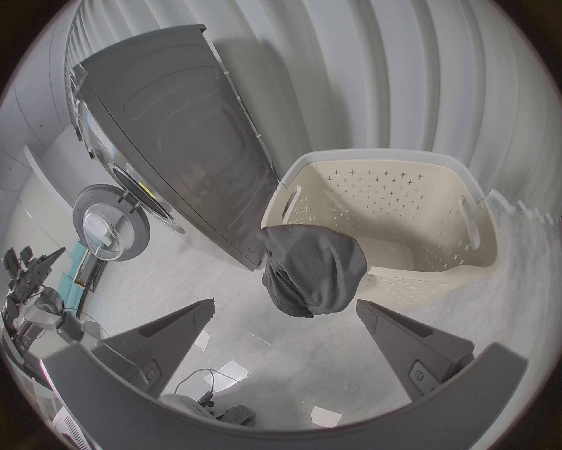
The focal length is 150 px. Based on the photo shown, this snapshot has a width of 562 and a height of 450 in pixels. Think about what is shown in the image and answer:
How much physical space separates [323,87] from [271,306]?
83.3 centimetres

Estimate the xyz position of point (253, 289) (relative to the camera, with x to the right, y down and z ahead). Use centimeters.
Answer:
(-11.6, 26.2, 58.4)

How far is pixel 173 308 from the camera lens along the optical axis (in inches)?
25.74

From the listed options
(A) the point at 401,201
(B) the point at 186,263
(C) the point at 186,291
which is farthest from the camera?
(B) the point at 186,263

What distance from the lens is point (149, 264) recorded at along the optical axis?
39.60 inches

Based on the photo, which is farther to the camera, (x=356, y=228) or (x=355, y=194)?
(x=356, y=228)

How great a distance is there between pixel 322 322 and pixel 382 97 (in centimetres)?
77.2

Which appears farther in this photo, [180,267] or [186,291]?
[180,267]

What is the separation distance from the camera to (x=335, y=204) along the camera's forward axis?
412mm

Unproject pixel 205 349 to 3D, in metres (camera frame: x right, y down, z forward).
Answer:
(-0.313, 0.516, 0.478)

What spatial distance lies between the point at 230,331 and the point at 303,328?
0.288m

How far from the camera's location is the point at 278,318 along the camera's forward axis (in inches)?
18.93

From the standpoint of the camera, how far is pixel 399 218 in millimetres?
336

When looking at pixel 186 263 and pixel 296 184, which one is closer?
pixel 296 184

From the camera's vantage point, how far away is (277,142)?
0.600 m

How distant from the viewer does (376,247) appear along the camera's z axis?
0.450 metres

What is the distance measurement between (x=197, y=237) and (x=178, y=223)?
0.265ft

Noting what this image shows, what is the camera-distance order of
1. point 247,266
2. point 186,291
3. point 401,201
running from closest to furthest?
point 401,201 < point 247,266 < point 186,291

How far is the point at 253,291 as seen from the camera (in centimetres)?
57.7

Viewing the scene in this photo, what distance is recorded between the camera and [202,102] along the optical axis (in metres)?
0.317

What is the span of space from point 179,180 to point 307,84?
52.2 centimetres

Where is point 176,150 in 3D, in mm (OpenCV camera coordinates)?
(-248, -176, 295)

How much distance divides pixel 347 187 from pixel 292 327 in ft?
1.507
